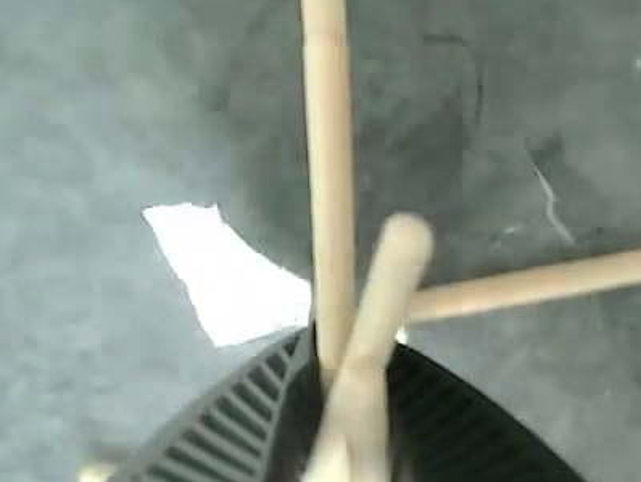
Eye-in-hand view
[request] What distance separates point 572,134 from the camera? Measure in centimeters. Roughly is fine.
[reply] About 12 cm
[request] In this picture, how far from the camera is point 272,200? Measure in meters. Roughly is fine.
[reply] About 0.13 m
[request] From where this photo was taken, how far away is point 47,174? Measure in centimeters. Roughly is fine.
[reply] About 13 cm
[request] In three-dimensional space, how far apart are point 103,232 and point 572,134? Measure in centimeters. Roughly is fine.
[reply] About 8 cm
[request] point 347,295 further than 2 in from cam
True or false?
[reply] True
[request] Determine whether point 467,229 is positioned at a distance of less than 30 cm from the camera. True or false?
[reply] True
